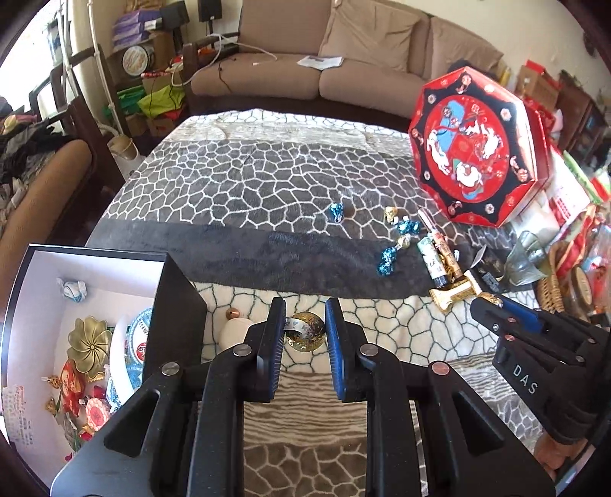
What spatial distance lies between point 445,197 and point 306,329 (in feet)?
1.25

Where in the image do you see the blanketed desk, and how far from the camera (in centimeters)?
(267, 184), 38.6 centimeters

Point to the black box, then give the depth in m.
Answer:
[178, 302], 0.182 m

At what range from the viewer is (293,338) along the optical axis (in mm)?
113

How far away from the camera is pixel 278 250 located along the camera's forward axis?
0.32 m

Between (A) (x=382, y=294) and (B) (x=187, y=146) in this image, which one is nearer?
(A) (x=382, y=294)

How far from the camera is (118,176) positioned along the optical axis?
0.75 m

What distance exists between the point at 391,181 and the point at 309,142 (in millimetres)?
190

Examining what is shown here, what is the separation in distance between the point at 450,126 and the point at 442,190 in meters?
0.12

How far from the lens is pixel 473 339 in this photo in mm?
250

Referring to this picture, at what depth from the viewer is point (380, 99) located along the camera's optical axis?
0.84 meters

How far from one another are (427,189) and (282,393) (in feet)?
1.37

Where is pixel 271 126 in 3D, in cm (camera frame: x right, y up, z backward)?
(-7.6, 27.8, -49.8)

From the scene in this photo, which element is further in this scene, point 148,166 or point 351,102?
point 351,102

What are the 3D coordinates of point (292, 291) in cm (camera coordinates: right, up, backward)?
(-1.4, -5.5, -28.4)

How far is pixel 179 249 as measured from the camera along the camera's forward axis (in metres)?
0.31

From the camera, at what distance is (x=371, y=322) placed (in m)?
0.27

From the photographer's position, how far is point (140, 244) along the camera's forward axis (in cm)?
30.4

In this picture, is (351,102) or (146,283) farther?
(351,102)
